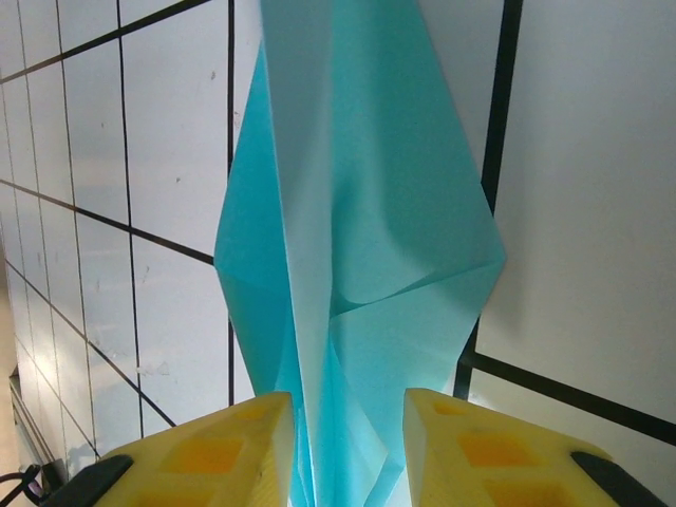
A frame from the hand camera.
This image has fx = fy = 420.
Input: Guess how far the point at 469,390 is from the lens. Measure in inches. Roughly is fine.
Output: About 4 inches.
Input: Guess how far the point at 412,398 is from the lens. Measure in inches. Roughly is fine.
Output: About 3 inches.
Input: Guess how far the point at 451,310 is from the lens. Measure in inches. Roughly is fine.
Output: About 4 inches.
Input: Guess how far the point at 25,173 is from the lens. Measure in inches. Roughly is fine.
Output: About 15 inches.
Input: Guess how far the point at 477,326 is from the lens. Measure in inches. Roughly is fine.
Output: About 4 inches.
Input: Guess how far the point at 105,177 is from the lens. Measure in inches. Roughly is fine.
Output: About 10 inches.
